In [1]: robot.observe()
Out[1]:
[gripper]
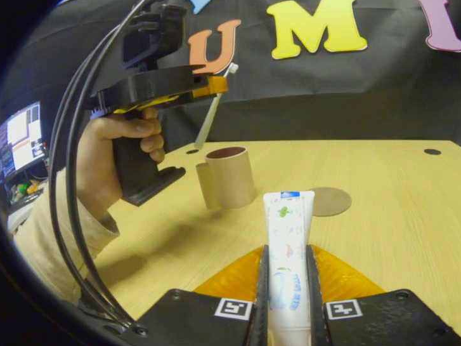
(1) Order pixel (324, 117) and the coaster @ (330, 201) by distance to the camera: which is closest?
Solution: coaster @ (330, 201)
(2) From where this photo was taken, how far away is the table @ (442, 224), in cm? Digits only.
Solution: 15.7
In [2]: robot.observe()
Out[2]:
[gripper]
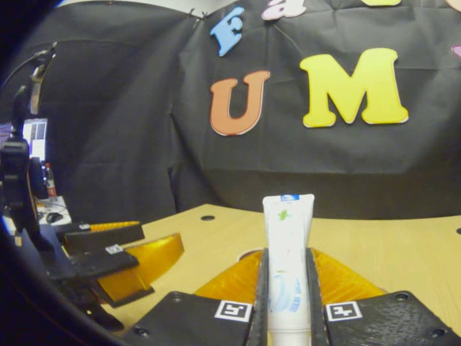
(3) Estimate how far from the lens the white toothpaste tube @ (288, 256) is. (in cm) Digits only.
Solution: 12.0
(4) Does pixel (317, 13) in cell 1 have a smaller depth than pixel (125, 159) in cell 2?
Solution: yes
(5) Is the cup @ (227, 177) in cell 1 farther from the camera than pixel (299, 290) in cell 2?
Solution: yes
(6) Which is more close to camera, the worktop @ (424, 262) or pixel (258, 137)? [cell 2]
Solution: worktop @ (424, 262)
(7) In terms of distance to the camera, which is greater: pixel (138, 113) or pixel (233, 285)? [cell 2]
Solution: pixel (138, 113)
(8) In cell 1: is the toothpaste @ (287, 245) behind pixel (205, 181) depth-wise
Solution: no
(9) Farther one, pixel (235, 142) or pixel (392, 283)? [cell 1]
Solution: pixel (235, 142)
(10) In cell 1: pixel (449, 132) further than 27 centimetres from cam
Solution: yes
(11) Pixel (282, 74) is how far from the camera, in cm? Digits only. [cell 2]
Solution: 71.4
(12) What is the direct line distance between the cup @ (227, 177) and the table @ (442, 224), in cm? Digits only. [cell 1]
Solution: 35.8
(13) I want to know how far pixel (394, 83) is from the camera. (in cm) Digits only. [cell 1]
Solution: 41.0
